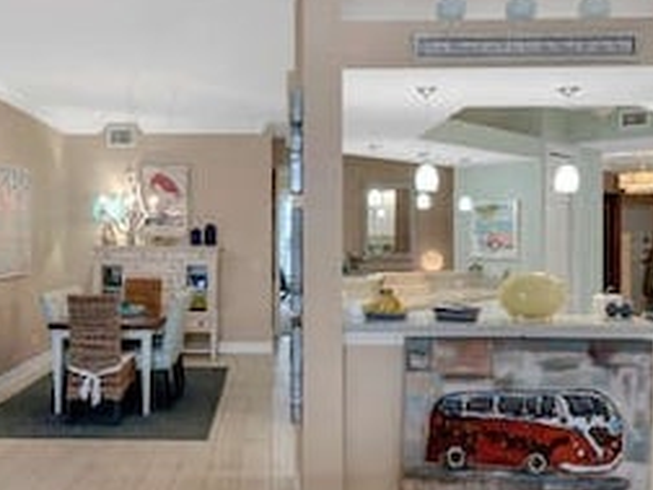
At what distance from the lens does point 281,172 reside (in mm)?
9155

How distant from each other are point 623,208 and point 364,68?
926 centimetres

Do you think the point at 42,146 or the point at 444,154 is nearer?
the point at 42,146

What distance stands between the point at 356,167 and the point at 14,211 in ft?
20.1

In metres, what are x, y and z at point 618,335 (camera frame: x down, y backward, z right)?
(0.41, -3.50, 1.30)

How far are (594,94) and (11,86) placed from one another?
15.3 feet

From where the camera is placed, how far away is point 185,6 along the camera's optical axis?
417 centimetres

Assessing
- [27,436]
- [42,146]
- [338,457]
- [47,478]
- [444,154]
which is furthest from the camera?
[444,154]

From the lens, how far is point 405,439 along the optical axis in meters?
3.44

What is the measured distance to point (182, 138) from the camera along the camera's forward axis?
8.41 m

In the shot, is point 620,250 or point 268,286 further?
point 620,250

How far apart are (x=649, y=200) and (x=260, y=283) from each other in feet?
21.5

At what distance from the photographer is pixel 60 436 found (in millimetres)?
4765

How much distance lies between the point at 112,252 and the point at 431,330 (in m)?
5.41

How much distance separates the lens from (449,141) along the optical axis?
801 centimetres

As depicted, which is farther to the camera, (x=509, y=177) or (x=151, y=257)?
(x=509, y=177)

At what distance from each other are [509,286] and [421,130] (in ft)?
10.0

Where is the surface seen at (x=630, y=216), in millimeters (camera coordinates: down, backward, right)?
(-434, -11704, 4547)

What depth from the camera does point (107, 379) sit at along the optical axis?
4954mm

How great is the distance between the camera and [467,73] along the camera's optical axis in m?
3.52

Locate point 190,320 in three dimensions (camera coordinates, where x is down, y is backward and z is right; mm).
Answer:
(831, -8079, -1537)

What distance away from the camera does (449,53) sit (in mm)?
3421

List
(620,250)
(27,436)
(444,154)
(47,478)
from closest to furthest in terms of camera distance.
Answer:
(47,478) → (27,436) → (444,154) → (620,250)
